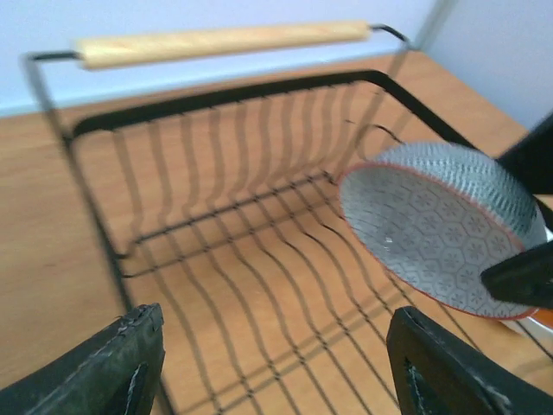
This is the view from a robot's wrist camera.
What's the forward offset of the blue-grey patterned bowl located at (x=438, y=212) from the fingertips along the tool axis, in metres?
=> About 0.080 m along the axis.
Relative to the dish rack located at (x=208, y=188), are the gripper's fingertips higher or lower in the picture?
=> In the picture, the gripper's fingertips appear lower than the dish rack located at (x=208, y=188).
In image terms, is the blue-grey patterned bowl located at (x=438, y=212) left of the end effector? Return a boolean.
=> false
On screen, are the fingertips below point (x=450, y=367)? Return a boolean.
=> False.
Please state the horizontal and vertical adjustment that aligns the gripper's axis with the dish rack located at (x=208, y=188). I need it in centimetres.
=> Go 8.4 cm left and 8.9 cm down.
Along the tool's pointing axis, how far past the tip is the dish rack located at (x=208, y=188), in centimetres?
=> 30.6 cm along the approach axis.
